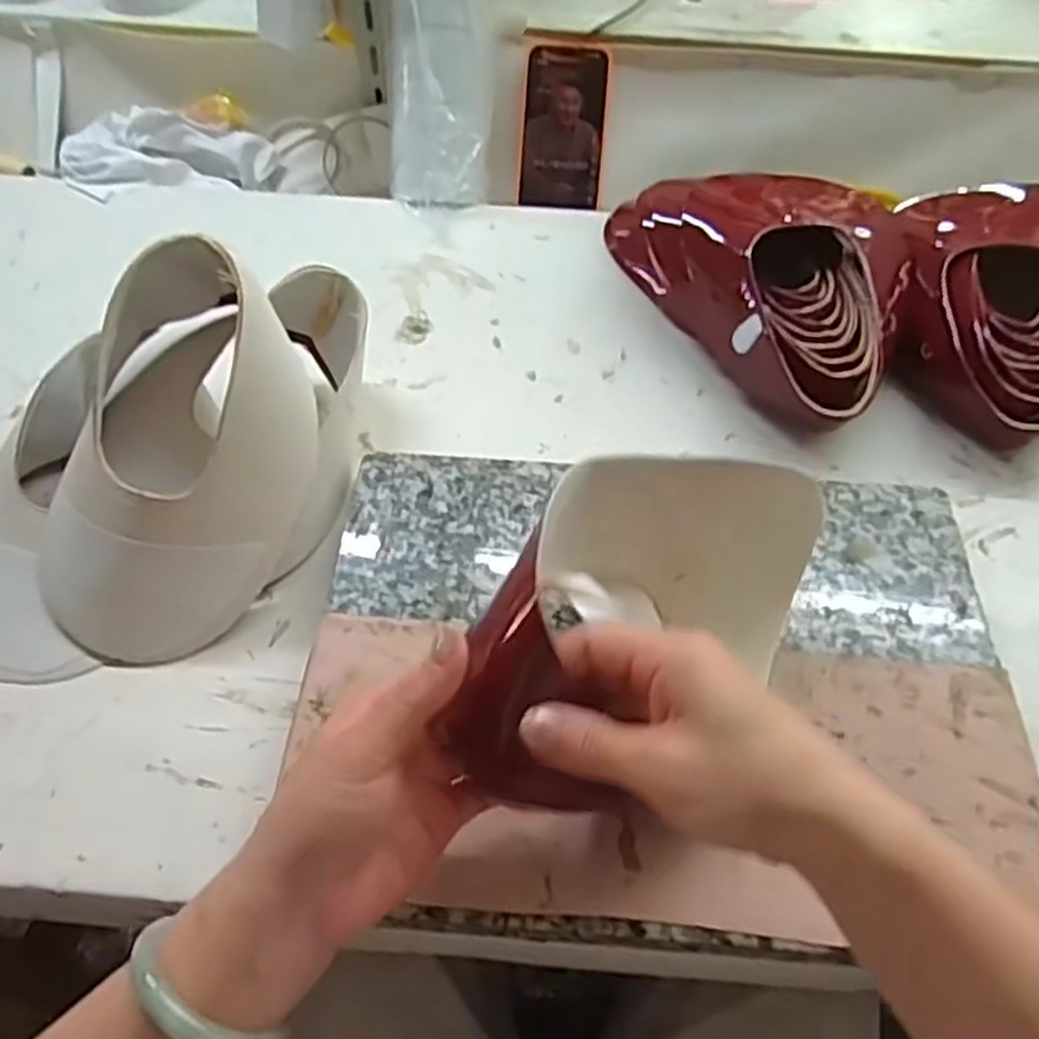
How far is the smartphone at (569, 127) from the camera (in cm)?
77.1
